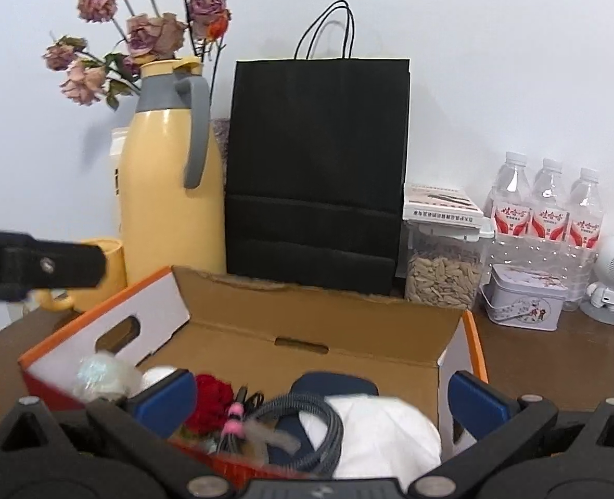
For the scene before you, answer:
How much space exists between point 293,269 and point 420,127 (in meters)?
0.292

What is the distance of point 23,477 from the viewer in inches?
1.76

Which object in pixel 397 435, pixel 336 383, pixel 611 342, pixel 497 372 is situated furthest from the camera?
pixel 611 342

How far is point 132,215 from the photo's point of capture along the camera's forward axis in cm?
44.0

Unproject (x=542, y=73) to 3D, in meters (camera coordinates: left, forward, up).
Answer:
(-0.358, 0.473, 0.283)

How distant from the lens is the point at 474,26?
487 mm

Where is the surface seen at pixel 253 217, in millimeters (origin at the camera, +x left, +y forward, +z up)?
(78, 559, 46)

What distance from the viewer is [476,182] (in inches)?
21.93

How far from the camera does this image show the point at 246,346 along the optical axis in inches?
15.76

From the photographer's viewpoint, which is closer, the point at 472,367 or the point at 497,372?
the point at 472,367

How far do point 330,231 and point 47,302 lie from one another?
0.391 metres

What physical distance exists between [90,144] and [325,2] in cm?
57.8

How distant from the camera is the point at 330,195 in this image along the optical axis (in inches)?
20.31

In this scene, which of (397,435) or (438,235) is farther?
(438,235)

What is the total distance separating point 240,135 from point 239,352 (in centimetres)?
30.9

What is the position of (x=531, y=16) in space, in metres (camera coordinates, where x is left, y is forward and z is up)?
(-0.342, 0.451, 0.377)

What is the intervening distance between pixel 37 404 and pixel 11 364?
37.8 cm

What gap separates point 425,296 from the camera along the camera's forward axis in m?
0.497

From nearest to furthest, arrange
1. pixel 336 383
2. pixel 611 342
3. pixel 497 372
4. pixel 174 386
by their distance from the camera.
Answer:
pixel 174 386, pixel 336 383, pixel 497 372, pixel 611 342

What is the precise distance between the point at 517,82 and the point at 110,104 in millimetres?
621

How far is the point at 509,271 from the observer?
48.4cm

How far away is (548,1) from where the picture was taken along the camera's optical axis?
431mm

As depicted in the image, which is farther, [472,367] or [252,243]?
[252,243]
